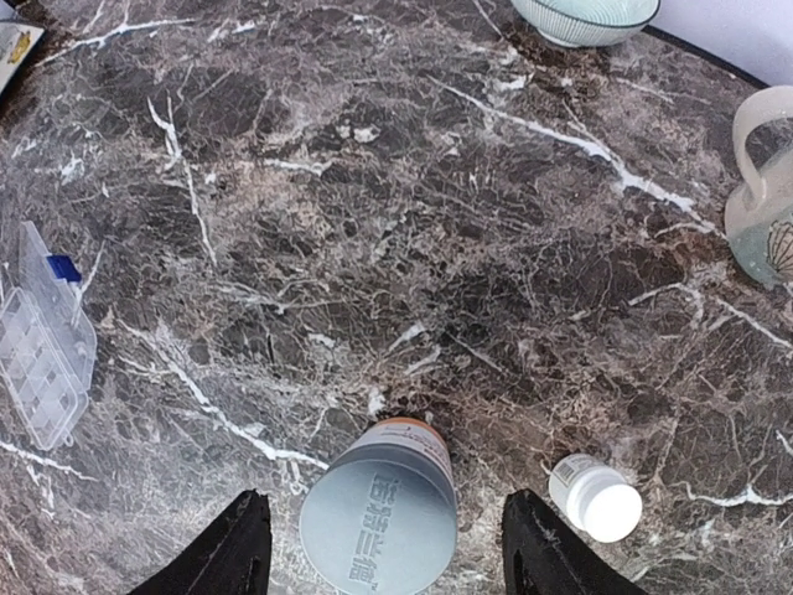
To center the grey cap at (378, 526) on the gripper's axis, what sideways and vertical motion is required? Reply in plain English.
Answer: In gripper coordinates, pointing the fingers straight at the grey cap at (378, 526) calls for a shift of 2 millimeters to the left and 27 millimeters down.
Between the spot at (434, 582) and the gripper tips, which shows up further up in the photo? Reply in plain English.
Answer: In the photo, the gripper tips appear further up.
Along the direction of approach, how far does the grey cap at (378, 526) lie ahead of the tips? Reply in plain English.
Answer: To be level with the grey cap at (378, 526), the gripper must still advance 15 millimeters.
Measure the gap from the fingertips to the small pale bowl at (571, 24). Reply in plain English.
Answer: The separation between the fingertips and the small pale bowl at (571, 24) measures 262 millimeters.
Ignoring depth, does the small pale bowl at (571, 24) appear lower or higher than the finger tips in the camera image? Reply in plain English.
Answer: The small pale bowl at (571, 24) is higher in the camera image.
